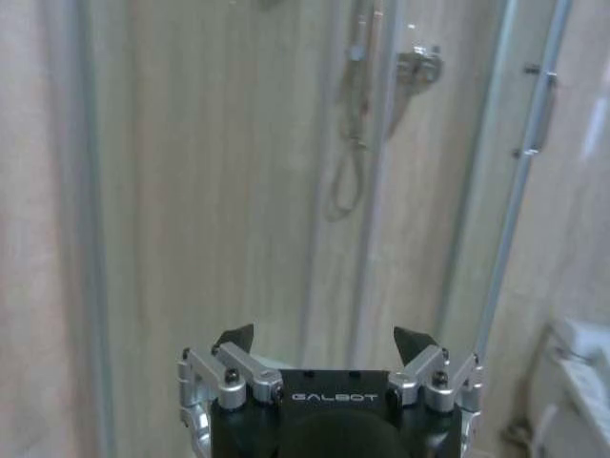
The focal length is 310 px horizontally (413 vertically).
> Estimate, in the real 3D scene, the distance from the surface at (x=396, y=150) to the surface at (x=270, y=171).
Just about 0.594 metres.
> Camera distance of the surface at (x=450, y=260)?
I'd estimate 1.169 metres.
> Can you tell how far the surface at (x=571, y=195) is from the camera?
Roughly 1.058 metres.
